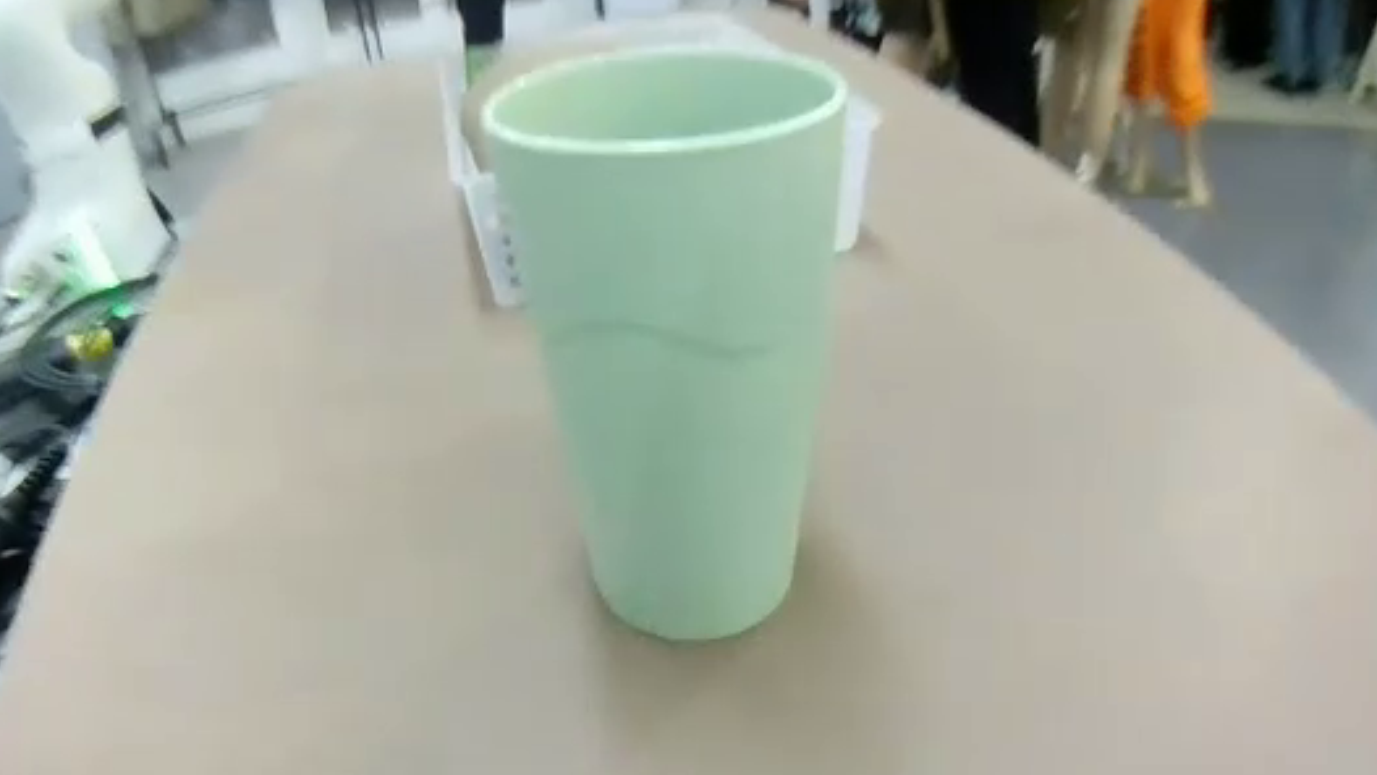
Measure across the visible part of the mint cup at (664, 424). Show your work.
Physical span ≈ 17.5 cm
Edges: (664, 43), (664, 637)
Span in the image = 637 - 43 = 594 px
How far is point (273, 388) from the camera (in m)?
0.429
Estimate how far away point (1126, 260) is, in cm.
45.7
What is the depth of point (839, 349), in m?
0.406
